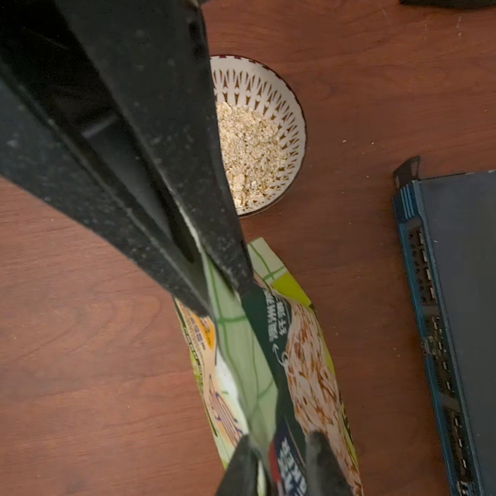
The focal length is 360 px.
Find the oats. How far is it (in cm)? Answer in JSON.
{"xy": [248, 153], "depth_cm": 28.2}
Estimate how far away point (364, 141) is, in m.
0.329
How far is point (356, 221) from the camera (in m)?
0.318
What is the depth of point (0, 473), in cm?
26.4
